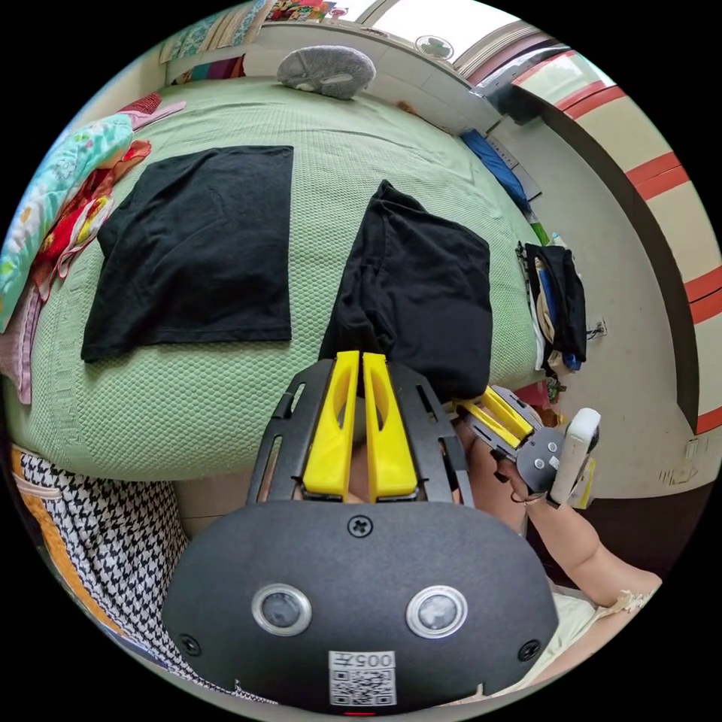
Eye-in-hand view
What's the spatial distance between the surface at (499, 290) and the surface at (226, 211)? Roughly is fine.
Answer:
61 cm
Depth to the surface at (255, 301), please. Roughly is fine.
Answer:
23 cm
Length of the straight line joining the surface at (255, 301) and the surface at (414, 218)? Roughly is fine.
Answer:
33 cm
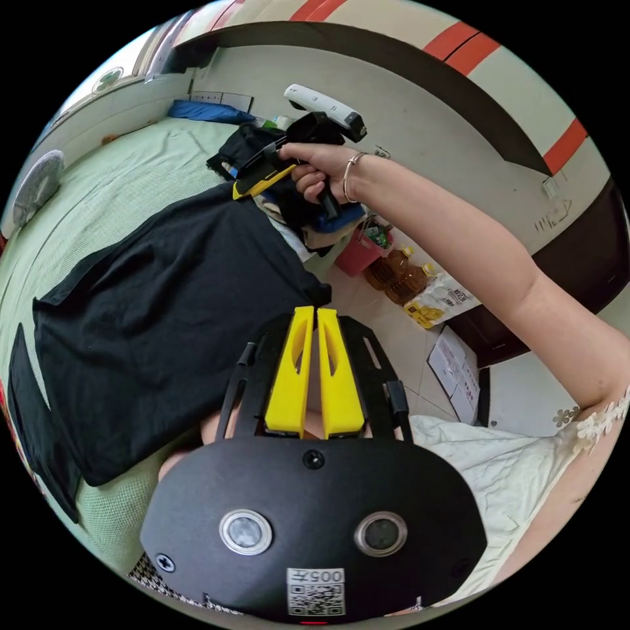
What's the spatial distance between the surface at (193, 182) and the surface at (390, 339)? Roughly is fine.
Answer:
133 cm
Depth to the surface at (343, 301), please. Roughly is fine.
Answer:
116 cm
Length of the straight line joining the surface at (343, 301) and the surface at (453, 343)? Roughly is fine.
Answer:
135 cm
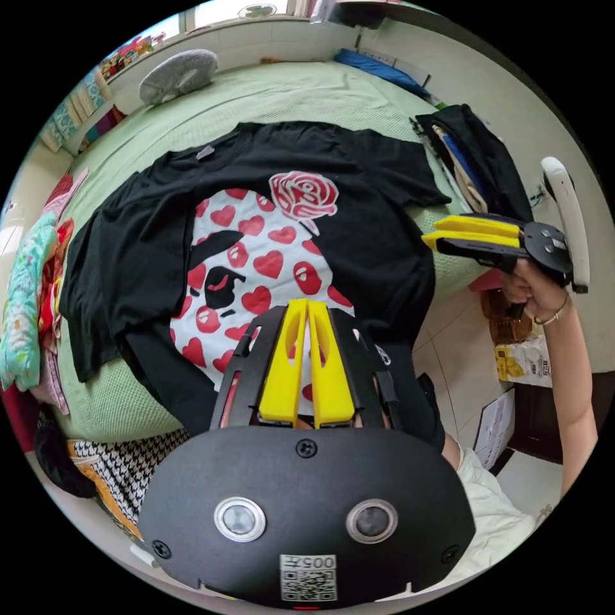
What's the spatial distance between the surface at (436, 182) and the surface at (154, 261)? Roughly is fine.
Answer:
61 cm
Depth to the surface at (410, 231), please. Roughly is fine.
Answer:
26 cm
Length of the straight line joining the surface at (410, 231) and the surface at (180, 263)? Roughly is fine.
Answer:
38 cm
